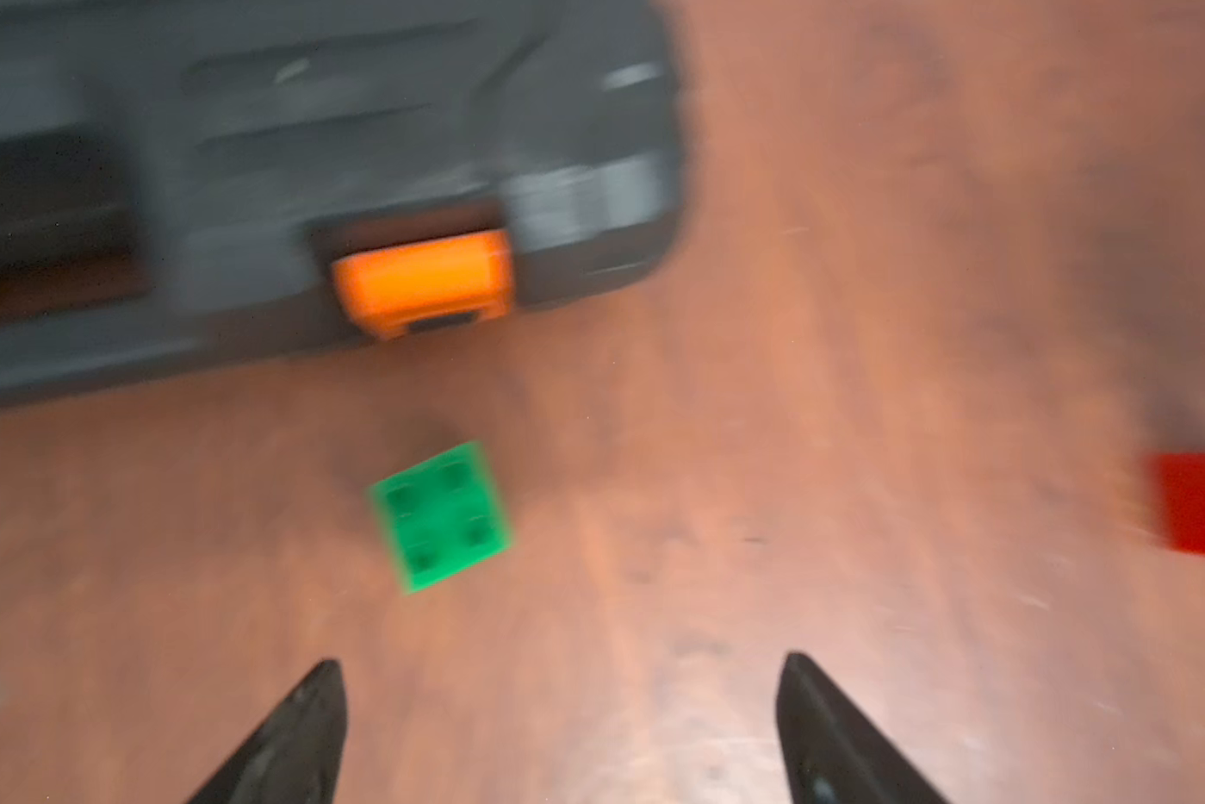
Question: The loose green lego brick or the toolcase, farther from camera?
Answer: Looks like the loose green lego brick.

